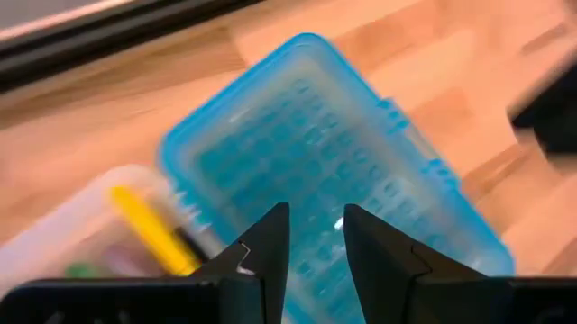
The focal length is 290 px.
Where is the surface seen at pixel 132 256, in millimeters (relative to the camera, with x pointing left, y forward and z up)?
(102, 186, -59)

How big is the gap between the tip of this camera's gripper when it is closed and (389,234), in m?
0.04

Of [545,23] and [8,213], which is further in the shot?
[545,23]

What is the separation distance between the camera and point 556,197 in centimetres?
28.5

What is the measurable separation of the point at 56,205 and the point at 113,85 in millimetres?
92

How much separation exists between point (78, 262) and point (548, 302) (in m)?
0.22

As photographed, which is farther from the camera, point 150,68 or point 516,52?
point 516,52

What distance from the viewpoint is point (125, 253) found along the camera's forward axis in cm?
18.6

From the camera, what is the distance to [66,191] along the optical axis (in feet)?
0.62

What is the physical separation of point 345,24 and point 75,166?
25.6 cm

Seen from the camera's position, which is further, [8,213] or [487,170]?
[487,170]

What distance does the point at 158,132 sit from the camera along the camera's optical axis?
8.36 inches

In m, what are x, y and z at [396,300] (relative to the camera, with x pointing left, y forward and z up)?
(-0.024, 0.065, -0.030)

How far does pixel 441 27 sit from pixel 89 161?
0.35 meters

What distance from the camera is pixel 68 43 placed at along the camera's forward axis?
20.2 centimetres

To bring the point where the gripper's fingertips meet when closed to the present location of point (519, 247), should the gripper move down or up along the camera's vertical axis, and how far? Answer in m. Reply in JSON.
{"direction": "down", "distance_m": 0.056}

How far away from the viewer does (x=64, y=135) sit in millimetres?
197

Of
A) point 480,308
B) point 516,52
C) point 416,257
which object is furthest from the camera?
point 516,52

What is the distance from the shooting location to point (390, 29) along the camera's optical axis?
295 millimetres

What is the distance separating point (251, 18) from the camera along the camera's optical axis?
25.8 centimetres

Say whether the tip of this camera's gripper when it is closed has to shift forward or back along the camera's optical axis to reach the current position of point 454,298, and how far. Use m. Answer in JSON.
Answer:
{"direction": "back", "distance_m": 0.064}

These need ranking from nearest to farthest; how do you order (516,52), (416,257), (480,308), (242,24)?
1. (480,308)
2. (416,257)
3. (242,24)
4. (516,52)

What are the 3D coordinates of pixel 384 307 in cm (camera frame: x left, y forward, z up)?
(-2.3, 7.1, -3.5)

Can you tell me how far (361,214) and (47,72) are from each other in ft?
0.78

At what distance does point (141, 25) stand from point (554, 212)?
1.326 ft

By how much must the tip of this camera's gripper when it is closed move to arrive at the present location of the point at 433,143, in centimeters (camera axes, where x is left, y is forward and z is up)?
(-12.2, 16.1, 3.9)

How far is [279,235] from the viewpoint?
0.260ft
